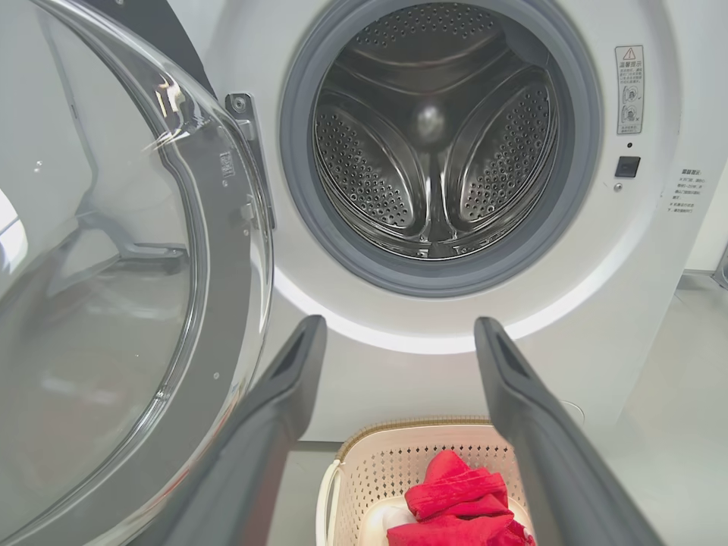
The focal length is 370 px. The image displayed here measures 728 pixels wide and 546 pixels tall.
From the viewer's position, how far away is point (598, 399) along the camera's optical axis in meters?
0.500

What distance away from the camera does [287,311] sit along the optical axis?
1.624ft

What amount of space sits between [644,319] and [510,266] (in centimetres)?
18.0

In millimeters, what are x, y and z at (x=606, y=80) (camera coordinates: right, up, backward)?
(224, 180, -314)

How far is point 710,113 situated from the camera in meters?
0.297

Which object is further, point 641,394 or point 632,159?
point 641,394

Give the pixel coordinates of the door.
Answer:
[74,304]

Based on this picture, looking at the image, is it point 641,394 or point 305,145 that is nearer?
point 305,145

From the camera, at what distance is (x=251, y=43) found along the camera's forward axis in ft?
1.133

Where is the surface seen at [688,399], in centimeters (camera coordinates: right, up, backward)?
(61.9, -24.4, -63.9)

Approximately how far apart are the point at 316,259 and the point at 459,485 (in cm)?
31.1

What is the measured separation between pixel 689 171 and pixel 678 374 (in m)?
0.587

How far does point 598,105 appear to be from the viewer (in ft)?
1.057

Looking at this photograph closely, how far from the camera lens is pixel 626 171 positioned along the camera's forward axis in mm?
349

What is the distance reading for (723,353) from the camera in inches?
29.23

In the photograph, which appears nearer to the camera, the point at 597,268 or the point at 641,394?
the point at 597,268

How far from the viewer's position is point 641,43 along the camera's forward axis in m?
0.292

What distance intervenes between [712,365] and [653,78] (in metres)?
0.740
